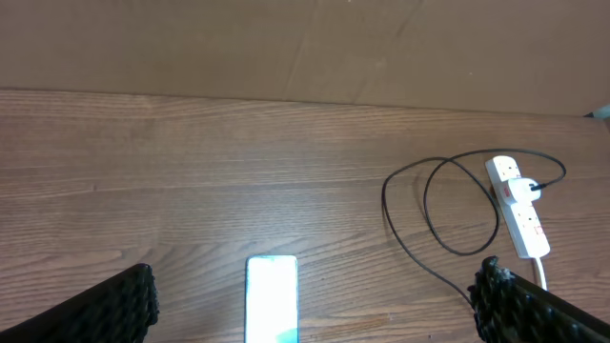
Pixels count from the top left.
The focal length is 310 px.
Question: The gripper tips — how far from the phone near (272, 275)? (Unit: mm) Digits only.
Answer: 387

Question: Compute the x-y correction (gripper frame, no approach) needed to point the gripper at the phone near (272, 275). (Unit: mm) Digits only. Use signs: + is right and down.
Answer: [-50, 269]

